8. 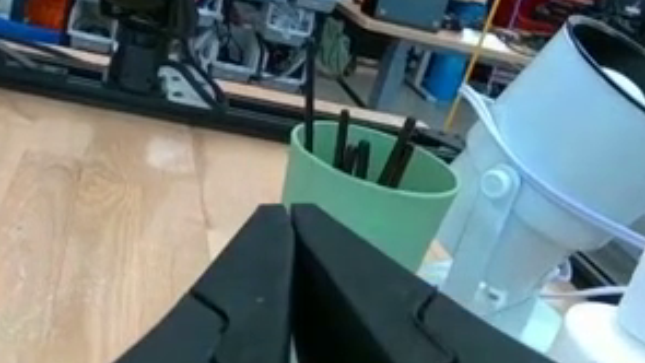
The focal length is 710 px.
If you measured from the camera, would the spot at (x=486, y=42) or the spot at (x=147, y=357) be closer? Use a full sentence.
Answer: In the comparison between the spot at (x=486, y=42) and the spot at (x=147, y=357), the closer to the camera is the spot at (x=147, y=357).
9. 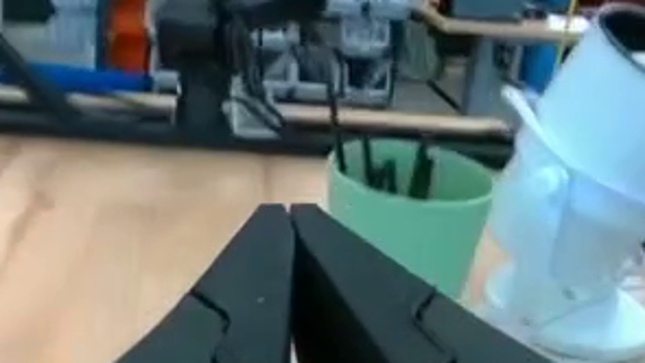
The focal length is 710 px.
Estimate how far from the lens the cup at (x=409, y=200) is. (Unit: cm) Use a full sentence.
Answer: Relative to the camera, the cup at (x=409, y=200) sits at a depth of 34.5 centimetres.
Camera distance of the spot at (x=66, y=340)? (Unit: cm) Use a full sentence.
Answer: Relative to the camera, the spot at (x=66, y=340) sits at a depth of 40.2 centimetres.
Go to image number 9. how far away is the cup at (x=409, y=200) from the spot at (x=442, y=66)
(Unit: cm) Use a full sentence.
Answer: The segment joining the spot at (x=442, y=66) and the cup at (x=409, y=200) has a length of 353.2 centimetres.
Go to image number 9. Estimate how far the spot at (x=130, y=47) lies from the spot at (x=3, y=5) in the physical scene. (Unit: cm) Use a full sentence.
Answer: The distance of the spot at (x=3, y=5) from the spot at (x=130, y=47) is about 142.4 centimetres.
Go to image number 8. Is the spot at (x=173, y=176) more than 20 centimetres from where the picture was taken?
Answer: yes
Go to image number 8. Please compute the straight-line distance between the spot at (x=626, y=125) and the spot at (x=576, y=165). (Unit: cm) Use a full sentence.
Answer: The 3D distance between the spot at (x=626, y=125) and the spot at (x=576, y=165) comes to 3.4 centimetres.
